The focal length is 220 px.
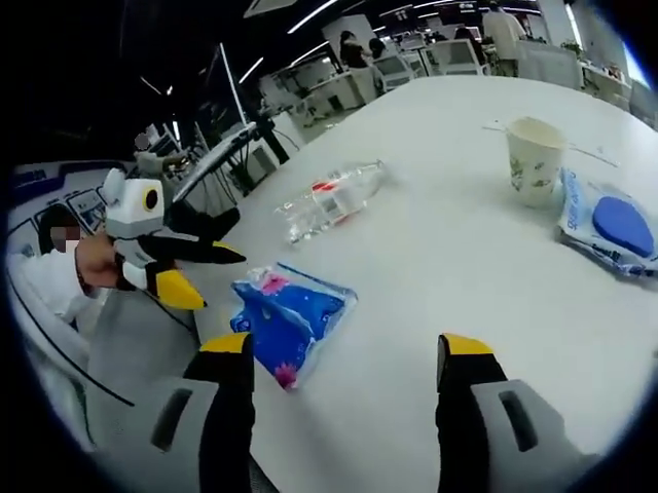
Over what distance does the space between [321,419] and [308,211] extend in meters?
0.22

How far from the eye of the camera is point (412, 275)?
0.618 feet

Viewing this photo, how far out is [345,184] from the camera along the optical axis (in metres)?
0.25

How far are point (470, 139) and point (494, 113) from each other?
154mm

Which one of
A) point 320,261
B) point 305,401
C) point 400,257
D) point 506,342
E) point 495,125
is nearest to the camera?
point 506,342

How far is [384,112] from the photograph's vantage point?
1.779 ft

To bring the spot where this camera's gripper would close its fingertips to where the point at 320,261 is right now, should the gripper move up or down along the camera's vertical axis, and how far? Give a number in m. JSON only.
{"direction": "up", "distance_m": 0.030}

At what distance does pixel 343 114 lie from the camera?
371.0 centimetres

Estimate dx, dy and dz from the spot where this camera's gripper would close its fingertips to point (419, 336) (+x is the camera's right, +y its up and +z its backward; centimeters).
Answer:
(5.0, -2.0, -2.1)

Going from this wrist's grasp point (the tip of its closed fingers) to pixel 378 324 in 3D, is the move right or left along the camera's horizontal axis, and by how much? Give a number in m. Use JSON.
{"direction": "right", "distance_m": 0.020}

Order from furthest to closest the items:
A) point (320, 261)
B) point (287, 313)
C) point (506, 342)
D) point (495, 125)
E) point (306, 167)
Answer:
point (306, 167) → point (495, 125) → point (320, 261) → point (287, 313) → point (506, 342)

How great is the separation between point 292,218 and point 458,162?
0.24 m

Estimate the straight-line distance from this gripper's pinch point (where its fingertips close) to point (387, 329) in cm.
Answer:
5.0

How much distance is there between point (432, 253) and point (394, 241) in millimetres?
44

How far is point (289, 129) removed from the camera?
6.003 feet

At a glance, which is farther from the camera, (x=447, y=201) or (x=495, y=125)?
(x=495, y=125)

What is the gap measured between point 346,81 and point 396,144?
13.189 ft

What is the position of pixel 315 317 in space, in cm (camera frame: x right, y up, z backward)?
(-2.2, -6.7, -17.7)

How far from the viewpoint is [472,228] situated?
0.19 metres

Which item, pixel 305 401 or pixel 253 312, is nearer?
pixel 305 401

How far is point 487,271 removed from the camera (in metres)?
0.15

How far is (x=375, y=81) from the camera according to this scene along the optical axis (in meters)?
2.77

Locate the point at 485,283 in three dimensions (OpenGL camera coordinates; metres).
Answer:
(0.120, -0.037, -0.150)

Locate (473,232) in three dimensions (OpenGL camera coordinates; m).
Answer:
(0.130, 0.006, -0.187)

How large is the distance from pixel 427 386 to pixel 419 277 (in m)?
0.10

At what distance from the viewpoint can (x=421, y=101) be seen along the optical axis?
20.15 inches

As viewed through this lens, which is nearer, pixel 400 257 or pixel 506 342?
pixel 506 342
